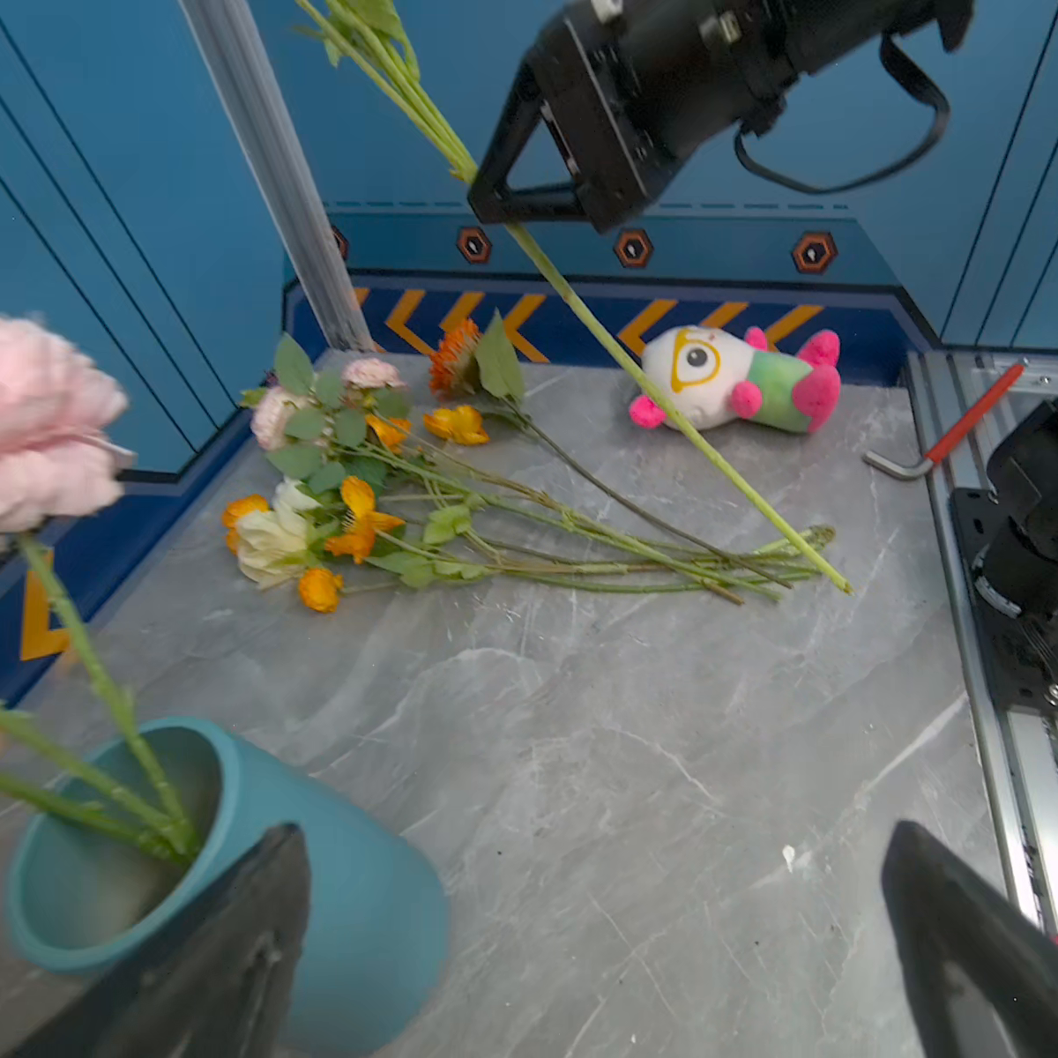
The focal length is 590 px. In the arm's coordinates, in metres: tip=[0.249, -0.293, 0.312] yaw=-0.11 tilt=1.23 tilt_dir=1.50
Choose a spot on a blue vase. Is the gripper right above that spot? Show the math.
Blue vase: at (93, 897)
Spot straight below the gripper: (644, 1044)
Offset right in the picture: about -0.186 m
Offset up in the picture: about 0.028 m
Picture right, in the arm's axes = (cos(yaw), sin(yaw)) = (cos(-0.11), sin(-0.11)) = (0.994, -0.110)
Picture up, in the arm's axes = (-sin(yaw), cos(yaw)) = (0.110, 0.994)
Move = offset right * picture right + offset up * picture up = -0.186 * (0.994, -0.110) + 0.028 * (0.110, 0.994) = (-0.182, 0.048) m
New position = tip + move = (0.249, -0.293) + (-0.182, 0.048) = (0.067, -0.245) m
Length of the move = sqrt((-0.182)^2 + 0.048^2) = 0.188 m
Lined up (within 0.02 m)? 0.188 >= 0.02, so no
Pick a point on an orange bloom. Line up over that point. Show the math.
Orange bloom: at (368, 519)
Spot straight below the gripper: (644, 1044)
Offset right in the picture: about -0.205 m
Offset up in the picture: about 0.311 m
Picture right, in the arm's axes = (cos(yaw), sin(yaw)) = (cos(-0.11), sin(-0.11)) = (0.994, -0.110)
Picture up, in the arm's axes = (-sin(yaw), cos(yaw)) = (0.110, 0.994)
Move = offset right * picture right + offset up * picture up = -0.205 * (0.994, -0.110) + 0.311 * (0.110, 0.994) = (-0.170, 0.332) m
New position = tip + move = (0.249, -0.293) + (-0.170, 0.332) = (0.079, 0.039) m
Length of the move = sqrt((-0.170)^2 + 0.332^2) = 0.373 m
Lined up already (within 0.02 m)? 0.373 >= 0.02, so no
